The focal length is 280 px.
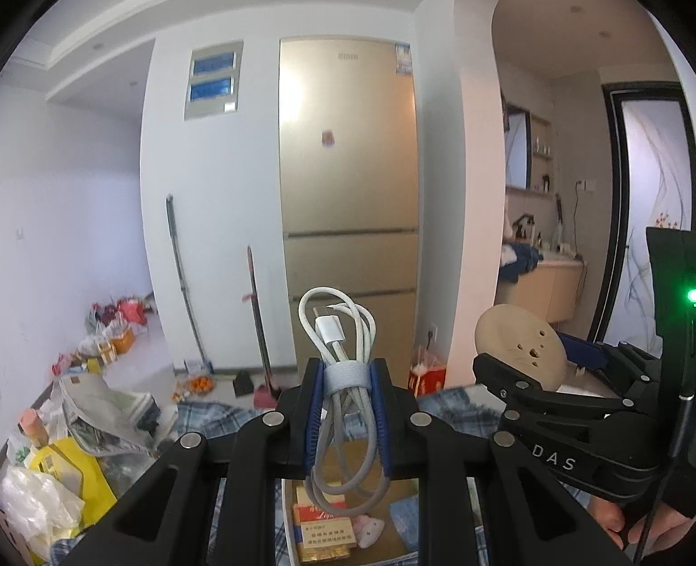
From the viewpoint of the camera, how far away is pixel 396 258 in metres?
1.065

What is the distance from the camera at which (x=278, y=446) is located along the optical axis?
69 mm

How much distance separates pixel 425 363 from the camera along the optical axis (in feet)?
4.794

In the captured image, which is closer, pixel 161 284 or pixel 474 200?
pixel 474 200

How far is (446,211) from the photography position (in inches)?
51.35

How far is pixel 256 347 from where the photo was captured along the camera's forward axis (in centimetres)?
164.7

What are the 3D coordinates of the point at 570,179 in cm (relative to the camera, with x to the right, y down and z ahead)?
(165.8, -79.9, 144.9)

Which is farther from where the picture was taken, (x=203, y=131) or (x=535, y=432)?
(x=203, y=131)

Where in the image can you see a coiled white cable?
(343, 396)

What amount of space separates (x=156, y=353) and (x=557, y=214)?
343.1cm

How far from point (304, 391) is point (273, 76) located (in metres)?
1.671

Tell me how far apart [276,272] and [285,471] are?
1.519 m

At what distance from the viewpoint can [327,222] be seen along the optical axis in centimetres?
98.9

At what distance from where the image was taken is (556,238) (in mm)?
1571

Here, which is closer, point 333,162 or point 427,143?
point 333,162

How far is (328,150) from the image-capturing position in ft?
2.988

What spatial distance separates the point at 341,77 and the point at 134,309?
9.081 feet

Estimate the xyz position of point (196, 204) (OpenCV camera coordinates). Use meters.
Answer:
(-0.847, -0.451, 1.341)
